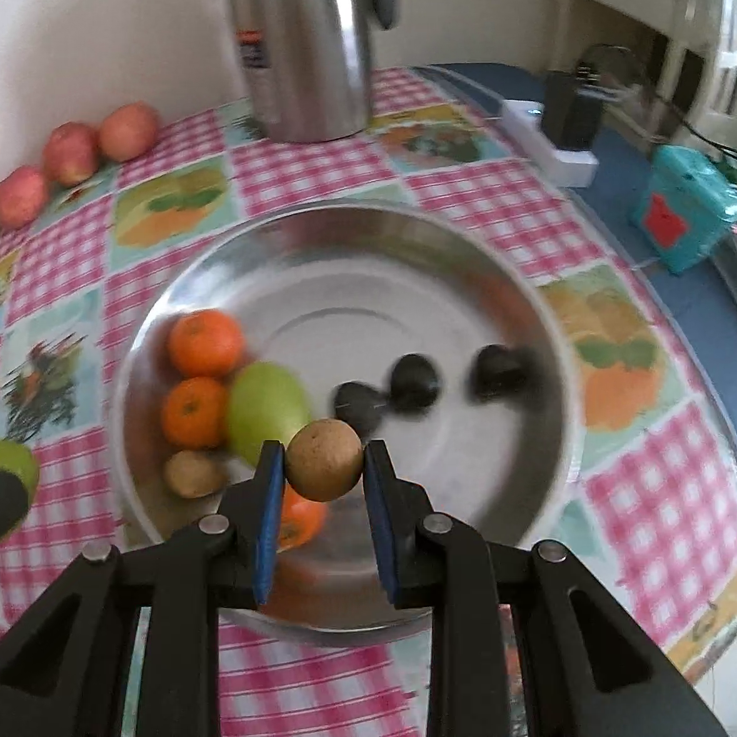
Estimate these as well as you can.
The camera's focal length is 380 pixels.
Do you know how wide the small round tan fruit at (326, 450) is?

approximately 23mm

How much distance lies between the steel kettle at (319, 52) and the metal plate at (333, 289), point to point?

approximately 214mm

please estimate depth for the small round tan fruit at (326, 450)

approximately 113mm

